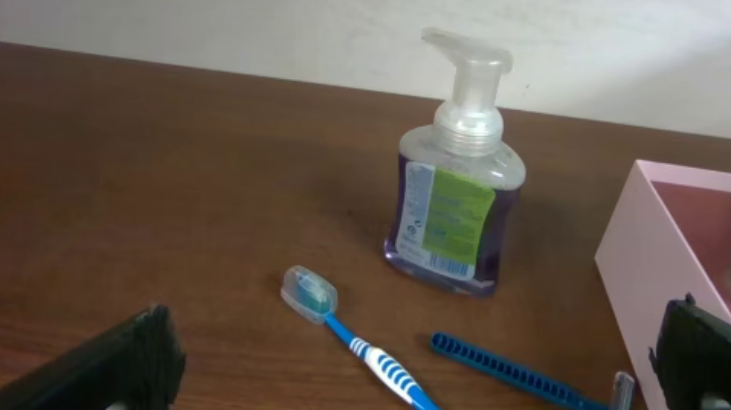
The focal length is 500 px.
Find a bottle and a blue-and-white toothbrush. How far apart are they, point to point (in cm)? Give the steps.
Bottle: at (460, 168), depth ≈ 30.1 cm
Blue-and-white toothbrush: at (307, 290), depth ≈ 30.8 cm
Offset across the image ≈ 12.1 cm
Depth offset = 30.8 - 30.1 = 0.7 cm
Straight-line distance = √(offset across the image² + depth offset²) = √(12.1² + 0.7²) = 12.1 cm
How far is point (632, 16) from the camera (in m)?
0.58
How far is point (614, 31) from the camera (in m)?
0.59
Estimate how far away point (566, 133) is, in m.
0.59
